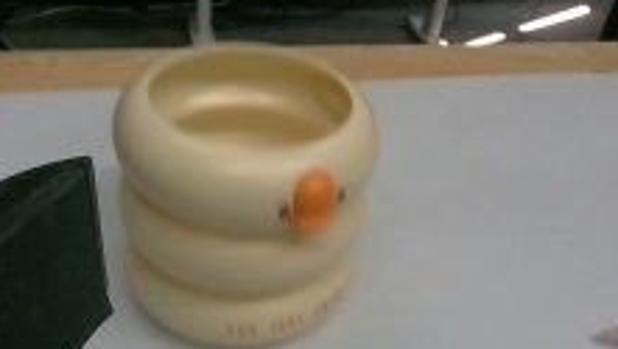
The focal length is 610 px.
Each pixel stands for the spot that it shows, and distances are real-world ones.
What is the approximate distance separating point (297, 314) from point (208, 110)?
10.2 centimetres

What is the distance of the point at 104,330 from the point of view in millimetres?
266

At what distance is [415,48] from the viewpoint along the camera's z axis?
0.57 metres

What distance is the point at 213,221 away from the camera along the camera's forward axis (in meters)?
0.21

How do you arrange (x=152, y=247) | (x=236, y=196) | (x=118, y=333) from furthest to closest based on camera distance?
(x=118, y=333)
(x=152, y=247)
(x=236, y=196)

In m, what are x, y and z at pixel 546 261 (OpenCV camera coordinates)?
(0.130, 0.047, 0.327)

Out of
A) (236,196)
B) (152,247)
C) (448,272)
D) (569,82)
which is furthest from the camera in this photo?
(569,82)

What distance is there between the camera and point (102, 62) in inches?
18.92

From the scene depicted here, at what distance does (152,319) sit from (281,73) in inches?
4.86

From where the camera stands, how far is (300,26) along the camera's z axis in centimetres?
199.4

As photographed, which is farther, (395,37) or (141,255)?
(395,37)

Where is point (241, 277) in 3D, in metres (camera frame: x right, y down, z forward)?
(-0.024, 0.038, 0.225)

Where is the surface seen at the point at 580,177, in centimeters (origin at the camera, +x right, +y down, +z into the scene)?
(18.0, 0.2, 39.5)

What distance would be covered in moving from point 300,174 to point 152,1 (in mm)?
1961

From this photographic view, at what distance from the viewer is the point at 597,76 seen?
1.711ft

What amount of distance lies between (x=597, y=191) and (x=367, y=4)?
1.93 meters

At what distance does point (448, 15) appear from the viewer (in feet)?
7.30

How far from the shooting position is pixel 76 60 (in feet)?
1.57

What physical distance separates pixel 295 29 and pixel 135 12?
0.51 meters

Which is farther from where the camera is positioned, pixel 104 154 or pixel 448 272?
pixel 104 154

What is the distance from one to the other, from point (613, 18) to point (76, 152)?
155.5 cm

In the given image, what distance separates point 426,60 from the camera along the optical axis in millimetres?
554

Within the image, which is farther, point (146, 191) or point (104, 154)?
point (104, 154)
